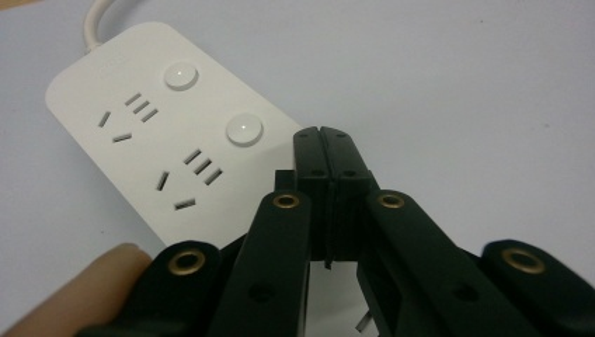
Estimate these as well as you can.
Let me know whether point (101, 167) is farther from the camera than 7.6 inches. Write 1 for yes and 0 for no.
0
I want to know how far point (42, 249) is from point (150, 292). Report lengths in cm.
approx. 12.7 centimeters
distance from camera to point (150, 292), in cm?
approx. 5.3 centimeters
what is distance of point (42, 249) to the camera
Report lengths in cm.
approx. 13.9 centimeters
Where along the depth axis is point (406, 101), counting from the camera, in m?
approx. 0.167 meters
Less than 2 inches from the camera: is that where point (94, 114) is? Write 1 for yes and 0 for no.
0
